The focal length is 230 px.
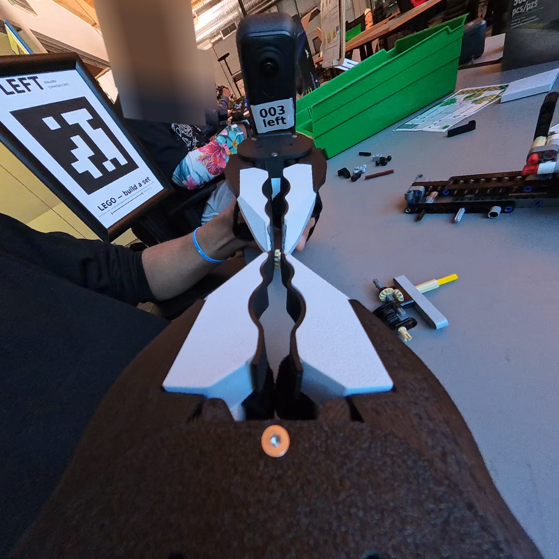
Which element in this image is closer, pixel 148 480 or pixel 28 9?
pixel 148 480

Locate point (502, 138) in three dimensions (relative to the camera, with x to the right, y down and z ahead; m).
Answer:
(0.268, -0.169, 0.282)

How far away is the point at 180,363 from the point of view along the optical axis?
7.0 cm

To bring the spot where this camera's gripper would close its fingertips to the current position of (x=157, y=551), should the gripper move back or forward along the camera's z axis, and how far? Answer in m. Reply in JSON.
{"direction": "back", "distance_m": 0.115}

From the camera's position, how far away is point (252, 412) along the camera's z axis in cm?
16.7

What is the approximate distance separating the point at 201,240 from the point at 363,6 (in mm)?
7298

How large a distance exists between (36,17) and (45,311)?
16.267 ft

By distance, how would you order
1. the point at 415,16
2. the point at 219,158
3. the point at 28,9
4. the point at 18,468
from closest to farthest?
1. the point at 18,468
2. the point at 219,158
3. the point at 415,16
4. the point at 28,9

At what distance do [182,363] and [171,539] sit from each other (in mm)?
38

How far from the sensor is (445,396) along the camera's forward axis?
2.44 inches

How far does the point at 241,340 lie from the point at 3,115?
23.75 inches

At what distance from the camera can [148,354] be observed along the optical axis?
0.240 ft

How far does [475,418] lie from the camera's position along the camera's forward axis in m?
0.12

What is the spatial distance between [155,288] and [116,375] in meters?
0.19

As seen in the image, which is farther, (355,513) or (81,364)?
(81,364)

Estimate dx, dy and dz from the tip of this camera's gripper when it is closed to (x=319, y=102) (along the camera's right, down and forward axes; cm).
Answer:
(7.2, -29.8, 26.2)

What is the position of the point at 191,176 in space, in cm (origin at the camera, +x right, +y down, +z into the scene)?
(-32.8, -38.5, 87.4)

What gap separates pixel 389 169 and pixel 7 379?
1.597ft

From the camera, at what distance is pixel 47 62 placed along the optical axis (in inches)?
17.24

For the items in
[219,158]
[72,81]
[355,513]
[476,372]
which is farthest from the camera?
[219,158]

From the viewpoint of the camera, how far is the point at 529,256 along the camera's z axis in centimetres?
16.9

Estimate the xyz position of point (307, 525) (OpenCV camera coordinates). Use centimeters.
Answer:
(0.5, 4.1, 3.9)

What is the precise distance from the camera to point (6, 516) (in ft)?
0.51

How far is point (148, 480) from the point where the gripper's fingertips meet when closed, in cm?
12.3

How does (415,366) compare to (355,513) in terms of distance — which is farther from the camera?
(415,366)

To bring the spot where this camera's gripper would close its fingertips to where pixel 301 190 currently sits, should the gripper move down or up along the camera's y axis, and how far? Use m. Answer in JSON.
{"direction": "up", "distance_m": 0.055}

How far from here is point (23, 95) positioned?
1.329 ft
